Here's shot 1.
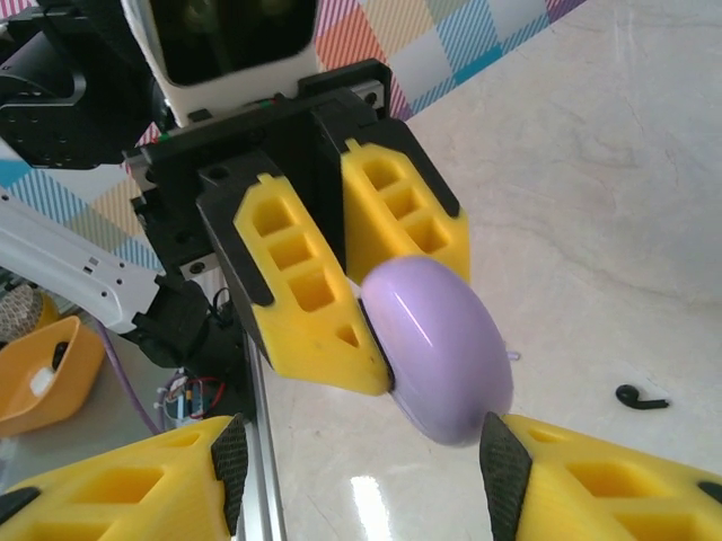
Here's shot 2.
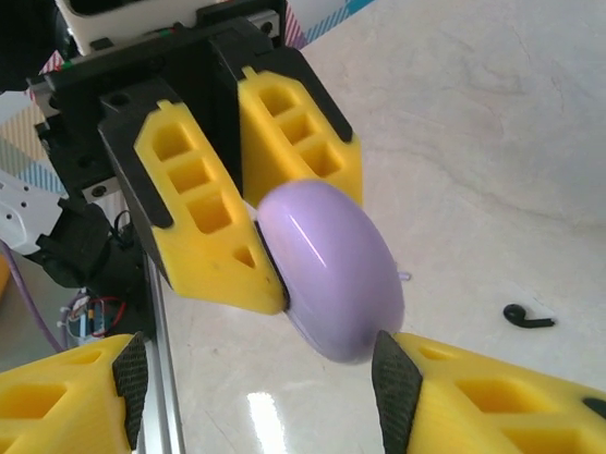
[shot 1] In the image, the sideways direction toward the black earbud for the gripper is right.
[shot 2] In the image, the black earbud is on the right.
